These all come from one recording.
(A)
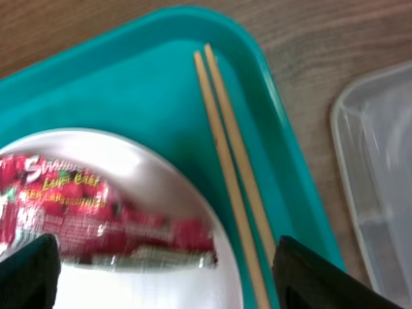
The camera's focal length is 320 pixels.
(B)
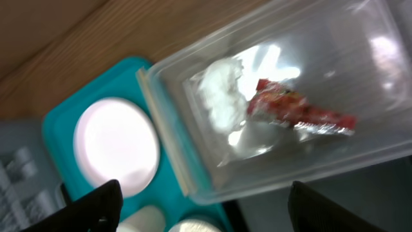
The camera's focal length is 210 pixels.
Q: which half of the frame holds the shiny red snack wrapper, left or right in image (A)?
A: left
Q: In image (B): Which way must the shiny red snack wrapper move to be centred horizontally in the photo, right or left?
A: left
